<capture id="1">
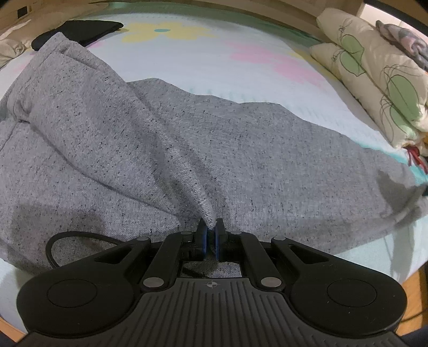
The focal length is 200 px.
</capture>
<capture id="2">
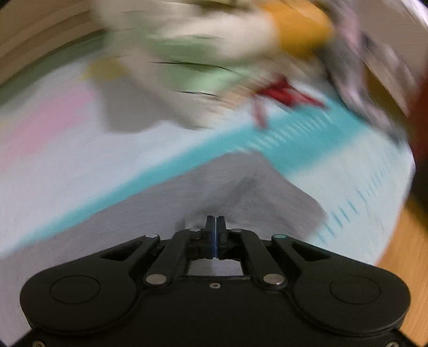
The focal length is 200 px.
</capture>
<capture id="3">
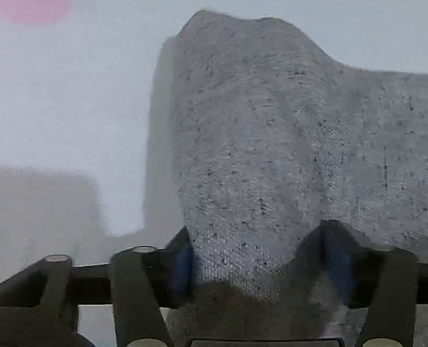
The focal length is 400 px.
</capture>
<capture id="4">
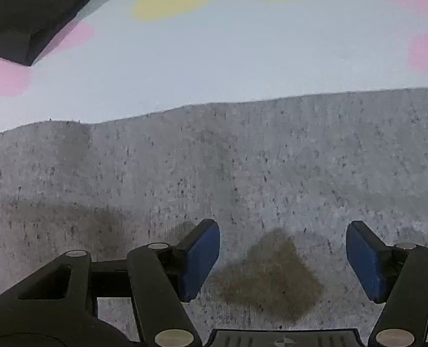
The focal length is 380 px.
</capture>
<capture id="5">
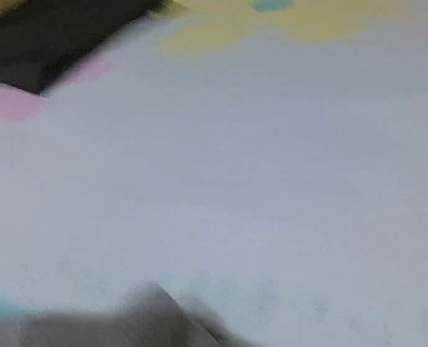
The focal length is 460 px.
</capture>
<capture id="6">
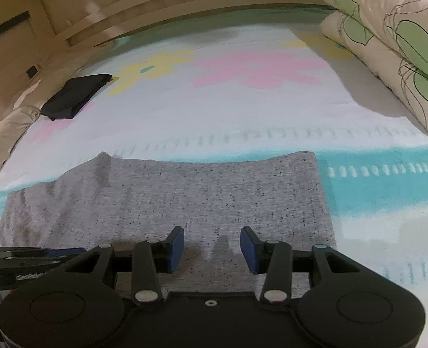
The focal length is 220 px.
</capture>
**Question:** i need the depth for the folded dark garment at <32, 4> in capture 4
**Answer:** Roughly 38.6 cm from the viewpoint.

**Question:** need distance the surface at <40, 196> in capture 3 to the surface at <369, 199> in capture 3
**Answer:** Approximately 14.7 cm.

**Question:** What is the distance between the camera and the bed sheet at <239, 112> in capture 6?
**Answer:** Roughly 36.0 cm.

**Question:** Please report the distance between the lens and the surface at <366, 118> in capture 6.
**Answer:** Roughly 29.1 cm.

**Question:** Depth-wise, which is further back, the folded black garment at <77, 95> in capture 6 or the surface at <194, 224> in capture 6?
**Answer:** Looks like the folded black garment at <77, 95> in capture 6.

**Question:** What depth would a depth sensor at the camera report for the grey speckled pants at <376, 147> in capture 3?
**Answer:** It's 16.0 cm away.

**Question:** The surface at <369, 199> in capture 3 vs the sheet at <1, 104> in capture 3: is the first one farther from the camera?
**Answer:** no

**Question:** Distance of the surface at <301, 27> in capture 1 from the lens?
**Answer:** 86.9 cm.

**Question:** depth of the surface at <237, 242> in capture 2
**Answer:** Roughly 9.6 cm from the viewpoint.

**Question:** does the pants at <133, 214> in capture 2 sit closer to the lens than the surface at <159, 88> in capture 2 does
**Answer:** yes

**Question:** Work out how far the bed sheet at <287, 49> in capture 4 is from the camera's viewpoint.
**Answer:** About 32.1 cm from the camera.

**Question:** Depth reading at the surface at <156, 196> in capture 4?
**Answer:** 21.5 cm.

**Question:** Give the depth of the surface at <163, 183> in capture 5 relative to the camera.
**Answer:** It's about 31.3 cm away.

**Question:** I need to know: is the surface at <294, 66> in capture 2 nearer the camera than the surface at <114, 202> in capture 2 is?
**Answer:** no

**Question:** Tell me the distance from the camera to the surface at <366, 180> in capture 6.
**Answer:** Around 22.3 cm.

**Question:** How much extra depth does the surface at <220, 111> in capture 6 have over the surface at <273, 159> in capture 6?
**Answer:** 12.0 cm.

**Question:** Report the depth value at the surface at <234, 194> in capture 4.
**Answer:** Roughly 21.4 cm from the viewpoint.

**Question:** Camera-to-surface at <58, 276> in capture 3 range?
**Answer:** 9.0 cm, roughly.

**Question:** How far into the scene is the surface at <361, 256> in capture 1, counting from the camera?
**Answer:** It's about 17.6 cm away.

